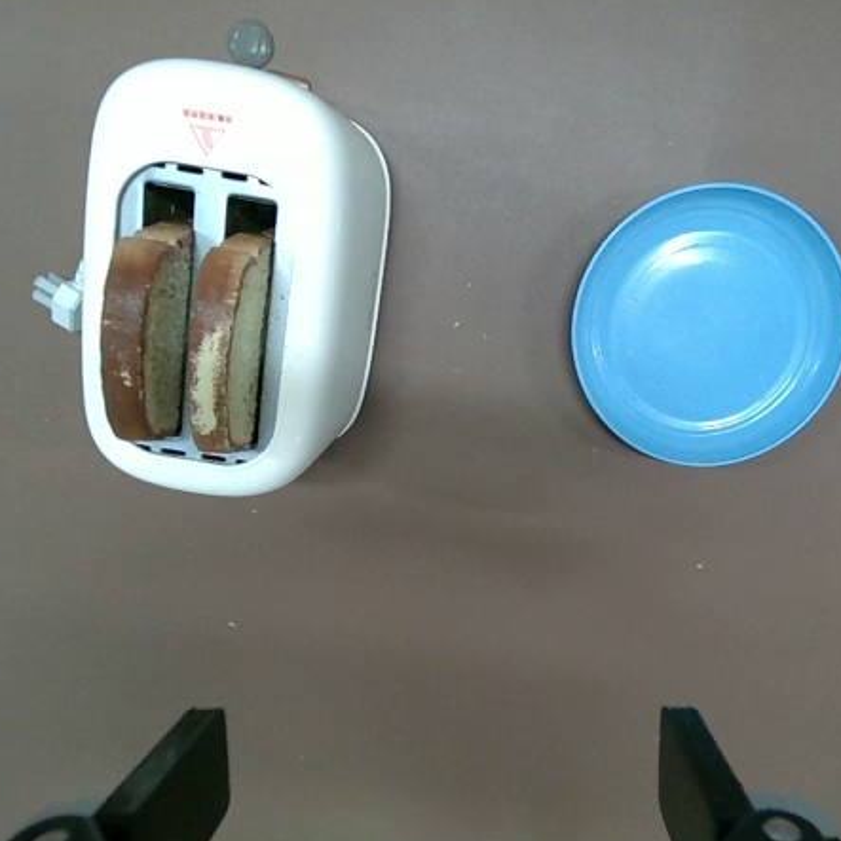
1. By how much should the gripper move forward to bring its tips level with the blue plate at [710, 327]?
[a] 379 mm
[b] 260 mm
[a] 379 mm
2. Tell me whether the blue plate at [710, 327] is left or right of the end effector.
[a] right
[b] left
[a] right
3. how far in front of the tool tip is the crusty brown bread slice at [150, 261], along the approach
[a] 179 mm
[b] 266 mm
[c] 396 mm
[a] 179 mm
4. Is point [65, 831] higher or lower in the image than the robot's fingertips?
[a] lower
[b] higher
[a] lower
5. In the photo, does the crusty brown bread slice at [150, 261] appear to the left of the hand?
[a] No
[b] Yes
[b] Yes
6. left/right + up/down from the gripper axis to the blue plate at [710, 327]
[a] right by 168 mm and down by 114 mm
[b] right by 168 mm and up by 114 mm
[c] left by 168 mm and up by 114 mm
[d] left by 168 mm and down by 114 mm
[b] right by 168 mm and up by 114 mm
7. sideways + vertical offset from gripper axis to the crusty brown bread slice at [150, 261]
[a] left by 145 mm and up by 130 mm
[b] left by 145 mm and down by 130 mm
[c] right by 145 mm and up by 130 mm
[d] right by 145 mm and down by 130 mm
[a] left by 145 mm and up by 130 mm
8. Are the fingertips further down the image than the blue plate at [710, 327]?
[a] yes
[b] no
[a] yes
